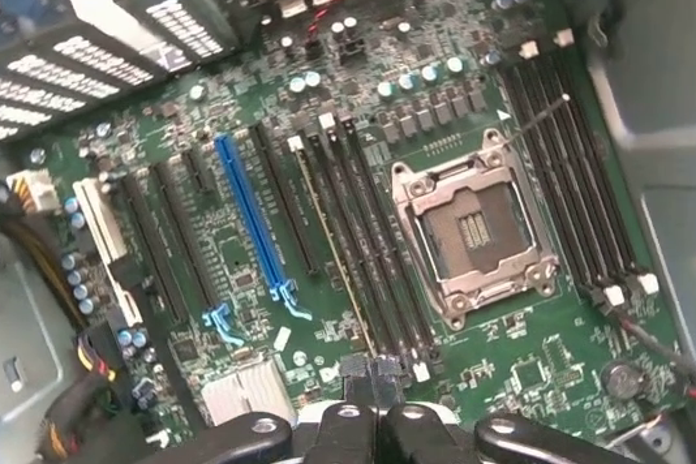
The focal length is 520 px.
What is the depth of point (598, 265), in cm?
29.2
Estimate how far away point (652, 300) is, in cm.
29.9
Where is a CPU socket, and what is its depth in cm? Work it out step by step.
Pixel: (468, 213)
Opposite edges: (449, 161), (499, 298)
Size in pixels = √((499 - 449)² + (298 - 161)²) = 146 px
Physical size ≈ 8.3 cm
Distance = focal length × physical size / size in pixels = 520 × 8.3 / 146 = 29.6 cm
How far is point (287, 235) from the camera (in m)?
0.297
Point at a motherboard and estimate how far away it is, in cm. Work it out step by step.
Pixel: (387, 183)
Opposite edges: (117, 339), (609, 143)
Size in pixels = √((609 - 117)² + (339 - 143)²) = 530 px
Physical size ≈ 30.5 cm
Distance = focal length × physical size / size in pixels = 520 × 30.5 / 530 = 29.9 cm
